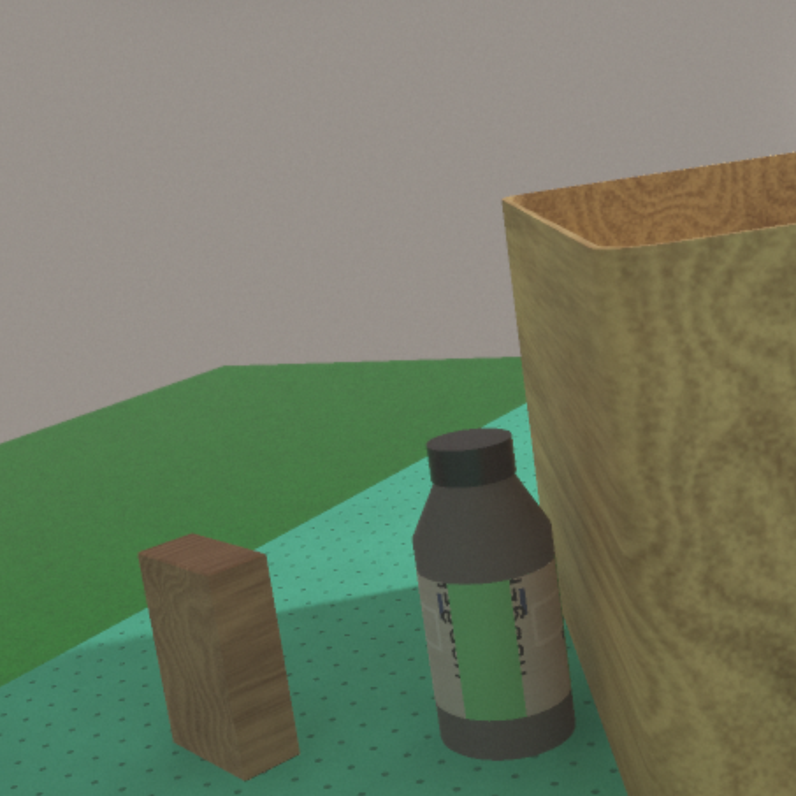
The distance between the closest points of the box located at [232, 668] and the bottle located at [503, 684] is 5.2cm.
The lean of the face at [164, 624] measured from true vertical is 0°.
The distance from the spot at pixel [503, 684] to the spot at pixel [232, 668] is 9.4cm.
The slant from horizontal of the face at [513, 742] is 90°.
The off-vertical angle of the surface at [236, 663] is 0°.
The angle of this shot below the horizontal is 11°.
